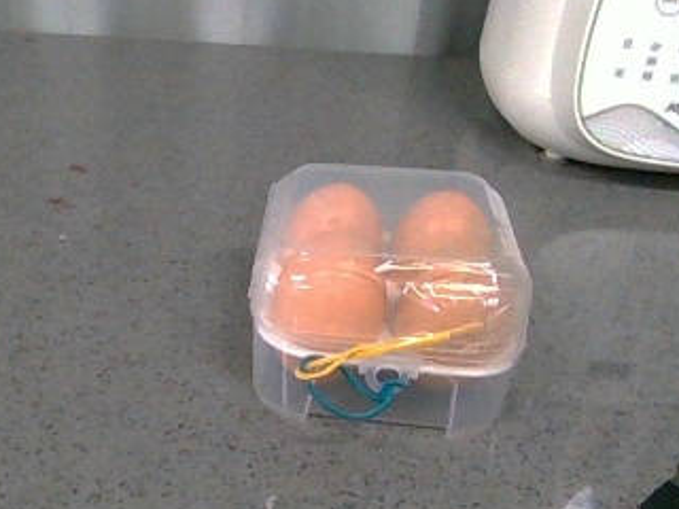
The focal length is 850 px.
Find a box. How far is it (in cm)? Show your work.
Position in the image: (391, 283)
Endpoints: (253, 281), (527, 312)
Size in the image = √((527 − 253)² + (312 − 281)²) = 276 px
True size ≈ 9.6 cm
Distance = focal length × true size ÷ size in the image = 850 × 9.6 ÷ 276 = 29.6 cm
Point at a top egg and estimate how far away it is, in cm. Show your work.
Position in the image: (340, 208)
Endpoints: (294, 212), (380, 219)
Size in the image = √((380 − 294)² + (219 − 212)²) = 86 px
True size ≈ 3.4 cm
Distance = focal length × true size ÷ size in the image = 850 × 3.4 ÷ 86 = 33.6 cm
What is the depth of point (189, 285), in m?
0.39
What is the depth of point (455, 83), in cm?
68.8
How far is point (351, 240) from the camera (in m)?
0.31
